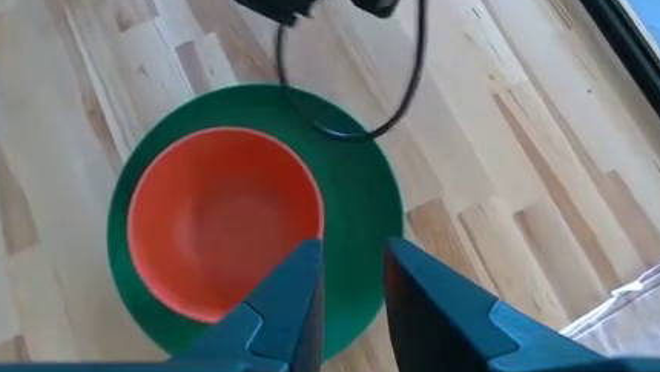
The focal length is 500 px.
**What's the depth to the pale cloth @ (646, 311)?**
449 mm.

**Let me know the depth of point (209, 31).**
506 mm.

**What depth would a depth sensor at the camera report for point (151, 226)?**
400 mm.

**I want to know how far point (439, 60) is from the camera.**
509 mm.

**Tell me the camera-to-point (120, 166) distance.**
468 mm.

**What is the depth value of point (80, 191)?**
460 mm.

